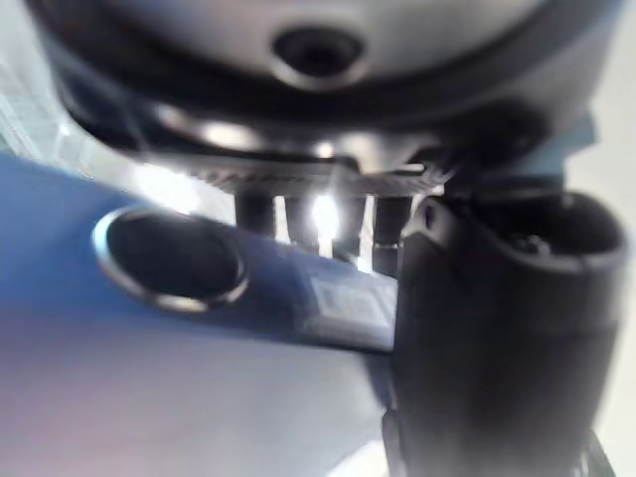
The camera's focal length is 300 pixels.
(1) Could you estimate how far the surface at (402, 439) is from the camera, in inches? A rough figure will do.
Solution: 3 in
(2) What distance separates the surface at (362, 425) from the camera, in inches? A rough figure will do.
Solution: 3 in
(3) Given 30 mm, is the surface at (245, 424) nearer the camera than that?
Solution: no
